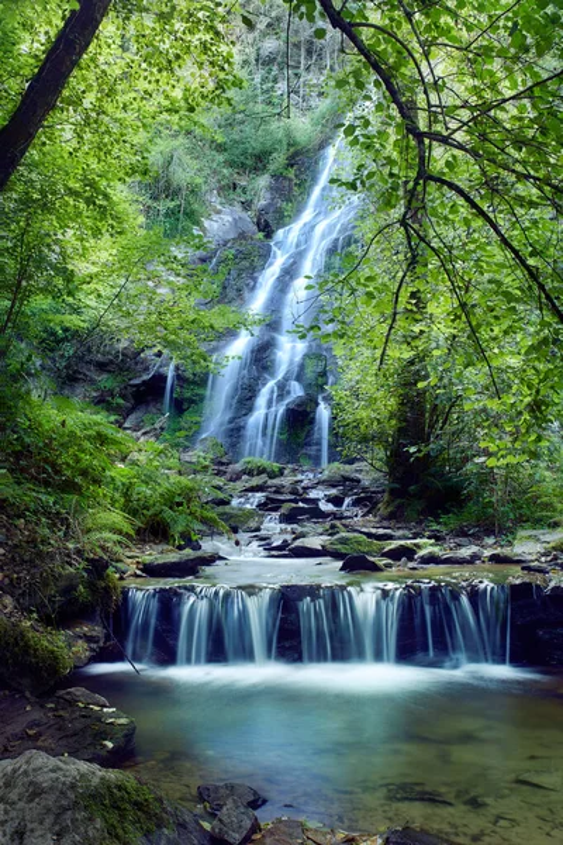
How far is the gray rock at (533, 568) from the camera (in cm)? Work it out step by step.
Edges: (520, 566), (549, 570)
True span: about 39.9 cm
Span in pixels = sqrt((549 - 520)^2 + (570 - 566)^2) = 29 px
Focal length: about 590 px
Depth = focal length * true span / span in pixels = 590 * 39.9 / 29 = 811.8 cm
